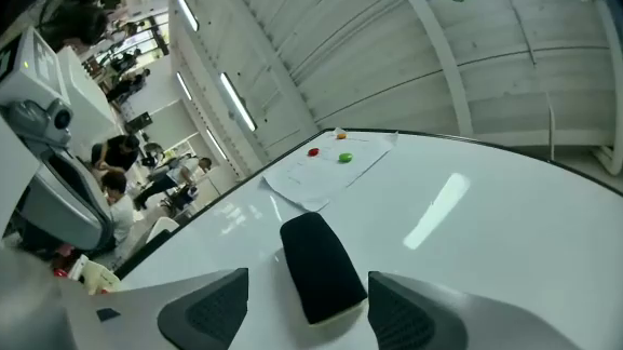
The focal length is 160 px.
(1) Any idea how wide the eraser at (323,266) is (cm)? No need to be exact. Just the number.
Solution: 5
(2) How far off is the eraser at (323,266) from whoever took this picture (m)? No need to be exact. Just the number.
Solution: 0.13
